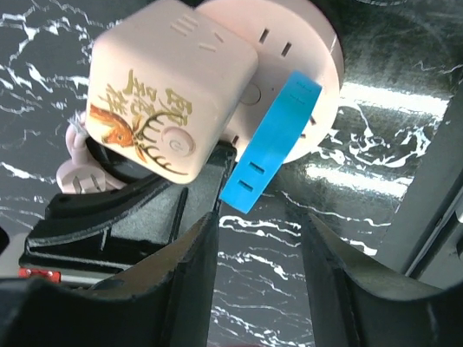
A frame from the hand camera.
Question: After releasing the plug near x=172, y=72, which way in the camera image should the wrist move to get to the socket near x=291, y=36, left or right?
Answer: right

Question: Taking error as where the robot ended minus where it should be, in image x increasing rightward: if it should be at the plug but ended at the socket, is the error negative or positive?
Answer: positive

